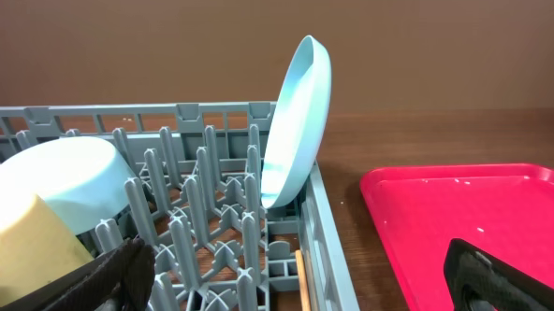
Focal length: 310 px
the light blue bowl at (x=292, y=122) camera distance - 364 millimeters
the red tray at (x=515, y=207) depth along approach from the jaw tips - 238 millimeters
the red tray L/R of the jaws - Right
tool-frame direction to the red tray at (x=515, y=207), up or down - Down
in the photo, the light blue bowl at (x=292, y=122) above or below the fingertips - Above
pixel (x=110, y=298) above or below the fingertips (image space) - Below
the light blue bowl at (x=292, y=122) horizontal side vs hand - Left
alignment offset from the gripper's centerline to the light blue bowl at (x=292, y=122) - Left 10 millimeters; down 61 millimeters
